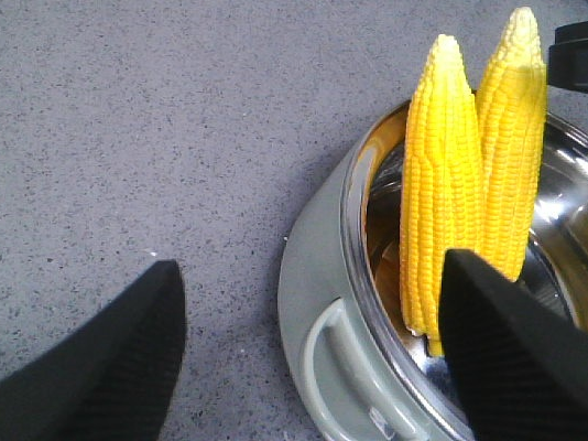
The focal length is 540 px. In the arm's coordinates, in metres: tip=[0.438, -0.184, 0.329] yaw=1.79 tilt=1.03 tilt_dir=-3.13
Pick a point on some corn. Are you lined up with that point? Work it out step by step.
Corn: pixel (441, 201)
Spot straight below the gripper: below the picture
Offset right in the picture ≈ 0.125 m
Offset up in the picture ≈ 0.116 m
Picture right, in the arm's axes = (cos(yaw), sin(yaw)) = (cos(1.79), sin(1.79)) = (-0.217, 0.976)
Picture up, in the arm's axes = (-sin(yaw), cos(yaw)) = (-0.976, -0.217)
Move = offset right * picture right + offset up * picture up = 0.125 * (-0.217, 0.976) + 0.116 * (-0.976, -0.217) = (-0.140, 0.097) m
New position = tip + move = (0.438, -0.184) + (-0.140, 0.097) = (0.298, -0.087) m
Length of the move = sqrt((-0.140)^2 + 0.097^2) = 0.170 m
Lined up (within 0.02 m)? 0.170 >= 0.02, so no
